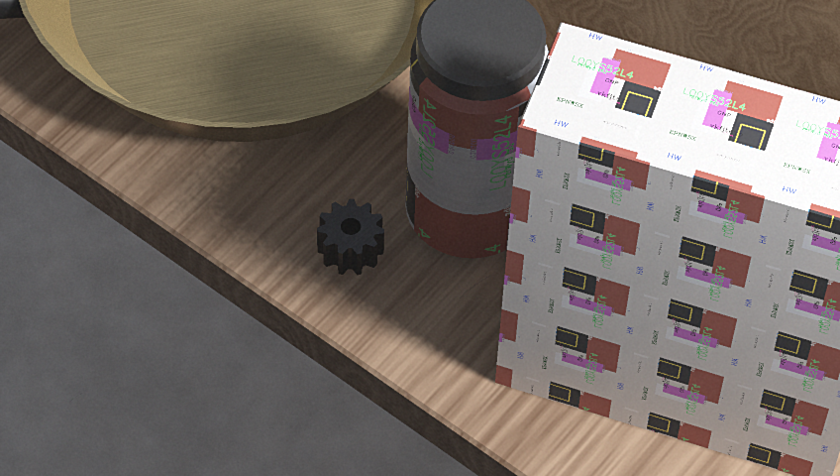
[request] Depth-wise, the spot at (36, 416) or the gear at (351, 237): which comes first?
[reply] the gear at (351, 237)
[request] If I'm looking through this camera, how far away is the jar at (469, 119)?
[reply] 1.24 m
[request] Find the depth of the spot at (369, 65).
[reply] 1.41 m
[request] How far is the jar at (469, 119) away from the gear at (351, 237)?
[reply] 0.12 m
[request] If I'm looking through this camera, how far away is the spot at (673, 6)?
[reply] 1.27 m
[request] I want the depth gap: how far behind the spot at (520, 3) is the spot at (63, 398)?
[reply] 1.11 m
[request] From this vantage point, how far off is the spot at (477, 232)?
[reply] 1.32 m
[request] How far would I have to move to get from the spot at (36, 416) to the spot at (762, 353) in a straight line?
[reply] 1.25 m
